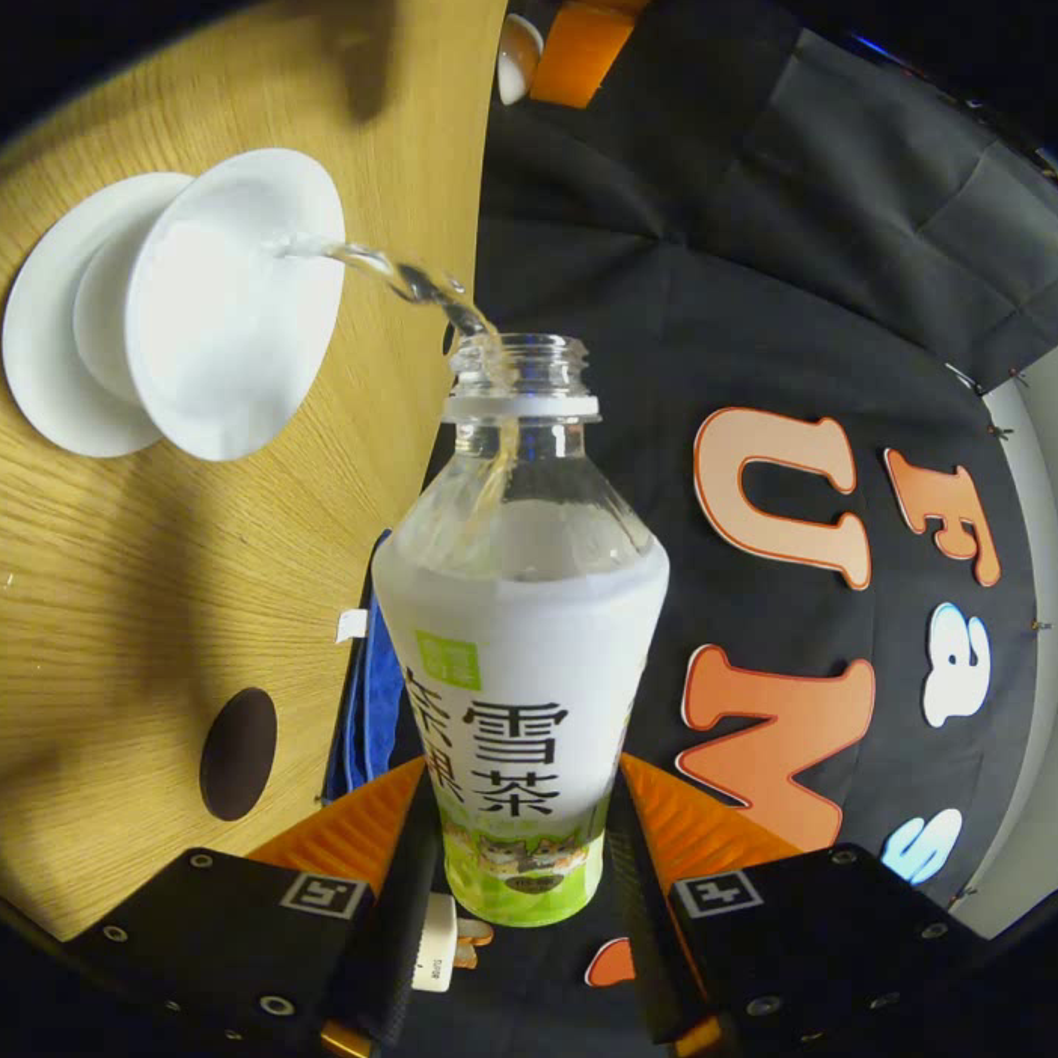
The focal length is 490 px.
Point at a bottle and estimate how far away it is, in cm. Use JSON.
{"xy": [523, 561], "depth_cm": 7.8}
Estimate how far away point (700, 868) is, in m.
0.075
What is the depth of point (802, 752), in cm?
51.6
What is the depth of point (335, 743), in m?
0.412
